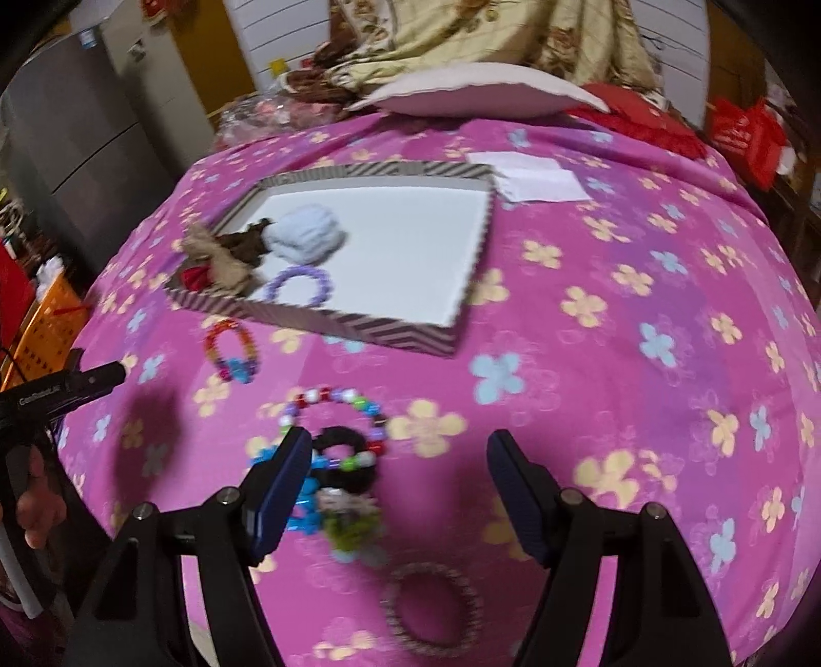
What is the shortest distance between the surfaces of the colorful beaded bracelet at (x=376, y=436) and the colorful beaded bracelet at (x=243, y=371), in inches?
1.9
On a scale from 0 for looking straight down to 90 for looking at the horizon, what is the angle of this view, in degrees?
36
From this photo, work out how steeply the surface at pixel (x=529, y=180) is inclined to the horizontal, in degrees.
11
